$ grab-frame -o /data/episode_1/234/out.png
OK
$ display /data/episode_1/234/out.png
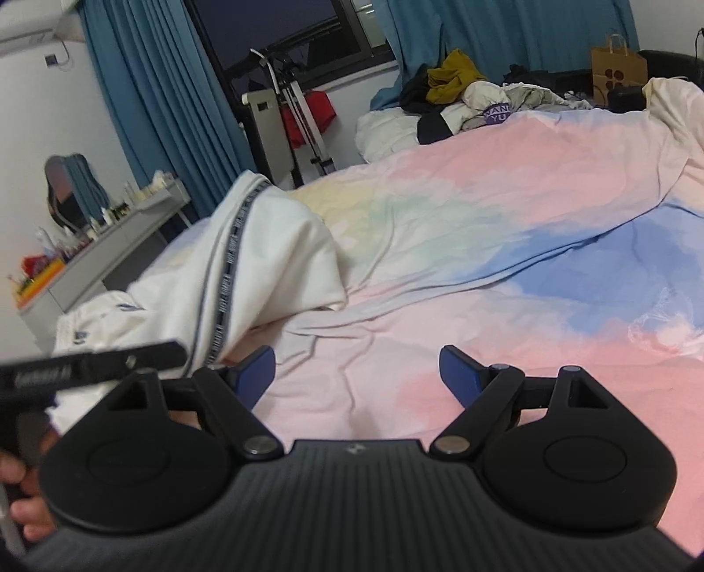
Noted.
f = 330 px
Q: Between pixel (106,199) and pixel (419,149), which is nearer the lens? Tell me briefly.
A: Pixel (419,149) is closer.
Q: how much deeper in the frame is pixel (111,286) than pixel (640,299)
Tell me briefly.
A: My estimate is 1.28 m.
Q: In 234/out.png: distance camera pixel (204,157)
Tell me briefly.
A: Close to 1.75 m.
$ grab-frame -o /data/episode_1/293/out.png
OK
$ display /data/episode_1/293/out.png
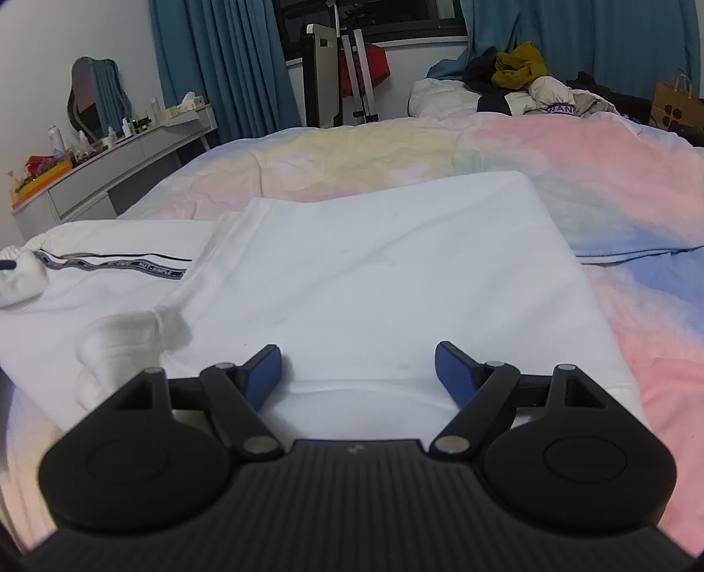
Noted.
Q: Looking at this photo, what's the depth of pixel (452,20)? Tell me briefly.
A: Estimated at 1.23 m.
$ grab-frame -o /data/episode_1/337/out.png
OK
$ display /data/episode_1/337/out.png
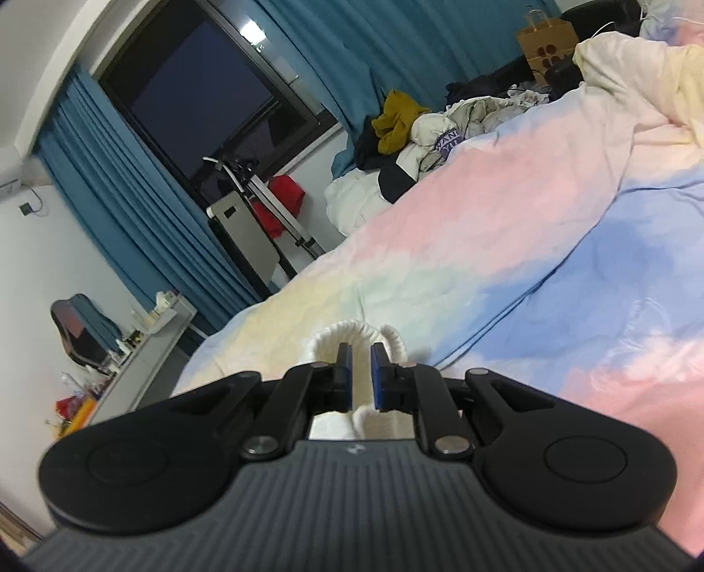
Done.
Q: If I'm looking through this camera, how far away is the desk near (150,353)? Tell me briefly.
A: It's 1.44 m away.
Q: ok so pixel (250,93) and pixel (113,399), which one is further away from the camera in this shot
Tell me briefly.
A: I'd go with pixel (250,93).
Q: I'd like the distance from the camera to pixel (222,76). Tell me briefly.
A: Its depth is about 1.55 m.
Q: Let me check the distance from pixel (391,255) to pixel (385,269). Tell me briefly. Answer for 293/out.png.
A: approx 0.01 m
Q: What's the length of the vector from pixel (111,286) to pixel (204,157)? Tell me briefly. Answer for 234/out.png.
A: It's about 0.95 m.
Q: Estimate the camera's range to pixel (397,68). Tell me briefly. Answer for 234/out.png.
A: The depth is 1.38 m.
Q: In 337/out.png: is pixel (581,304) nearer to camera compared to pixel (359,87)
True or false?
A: true
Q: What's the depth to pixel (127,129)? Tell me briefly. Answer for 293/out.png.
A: Its depth is about 1.30 m.
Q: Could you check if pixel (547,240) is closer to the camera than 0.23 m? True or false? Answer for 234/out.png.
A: false
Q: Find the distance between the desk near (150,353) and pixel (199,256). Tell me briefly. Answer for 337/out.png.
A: About 0.69 m apart.
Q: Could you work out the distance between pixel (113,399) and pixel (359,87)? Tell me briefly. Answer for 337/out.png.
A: Around 1.83 m, point to point.
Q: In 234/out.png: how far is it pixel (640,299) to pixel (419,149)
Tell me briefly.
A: I get 0.47 m.
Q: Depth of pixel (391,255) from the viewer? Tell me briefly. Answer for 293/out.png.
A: Approximately 0.19 m.
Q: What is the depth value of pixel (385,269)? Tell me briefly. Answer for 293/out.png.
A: Depth: 0.18 m.
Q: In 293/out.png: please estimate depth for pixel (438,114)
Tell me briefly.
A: That's 0.97 m.
